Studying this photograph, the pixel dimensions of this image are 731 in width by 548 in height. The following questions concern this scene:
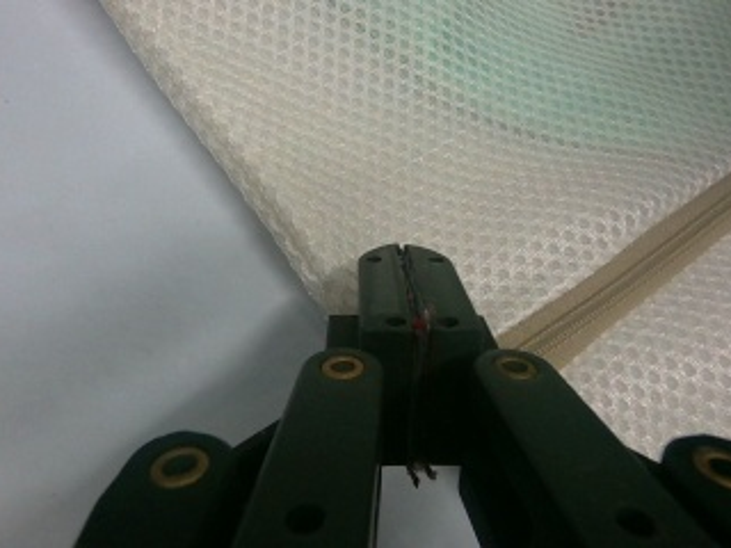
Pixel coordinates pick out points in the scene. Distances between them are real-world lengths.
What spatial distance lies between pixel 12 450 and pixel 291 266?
0.06 meters

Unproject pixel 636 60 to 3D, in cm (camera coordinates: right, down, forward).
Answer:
(8.6, -6.8, 15.9)

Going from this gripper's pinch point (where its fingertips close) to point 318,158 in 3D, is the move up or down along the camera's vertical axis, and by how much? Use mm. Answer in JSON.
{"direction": "up", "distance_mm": 37}

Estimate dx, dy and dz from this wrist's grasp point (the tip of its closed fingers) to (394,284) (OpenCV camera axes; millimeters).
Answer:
(-2, -6, -27)

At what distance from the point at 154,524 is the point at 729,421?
11.3 centimetres

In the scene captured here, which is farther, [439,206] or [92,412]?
[439,206]

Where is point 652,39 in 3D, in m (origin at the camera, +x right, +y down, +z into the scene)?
(0.094, -0.077, 0.163)

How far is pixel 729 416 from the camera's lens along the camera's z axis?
0.10m

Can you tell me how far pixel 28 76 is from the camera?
120 millimetres

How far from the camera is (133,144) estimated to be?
0.389ft

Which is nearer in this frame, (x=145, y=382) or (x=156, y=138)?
(x=145, y=382)

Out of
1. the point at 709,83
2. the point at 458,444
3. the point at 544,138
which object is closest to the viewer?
the point at 458,444

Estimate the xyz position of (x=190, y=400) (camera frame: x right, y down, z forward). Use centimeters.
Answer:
(-3.5, 2.6, 9.9)

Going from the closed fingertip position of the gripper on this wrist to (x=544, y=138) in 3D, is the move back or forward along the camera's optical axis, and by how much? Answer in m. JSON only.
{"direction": "forward", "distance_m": 0.027}

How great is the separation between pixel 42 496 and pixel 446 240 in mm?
96

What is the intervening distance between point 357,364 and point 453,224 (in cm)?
6.4

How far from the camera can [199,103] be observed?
122 millimetres

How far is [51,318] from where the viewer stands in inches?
3.91

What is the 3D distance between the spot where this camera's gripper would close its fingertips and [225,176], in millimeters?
52

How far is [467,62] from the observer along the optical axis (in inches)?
5.56

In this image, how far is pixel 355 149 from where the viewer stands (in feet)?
0.42

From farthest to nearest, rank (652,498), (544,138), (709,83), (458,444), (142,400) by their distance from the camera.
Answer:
(709,83)
(544,138)
(142,400)
(458,444)
(652,498)

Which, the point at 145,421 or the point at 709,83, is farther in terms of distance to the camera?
the point at 709,83

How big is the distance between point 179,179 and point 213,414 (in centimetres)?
5.6

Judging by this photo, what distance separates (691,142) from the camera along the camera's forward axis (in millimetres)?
150

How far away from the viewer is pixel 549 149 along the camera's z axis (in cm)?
14.0
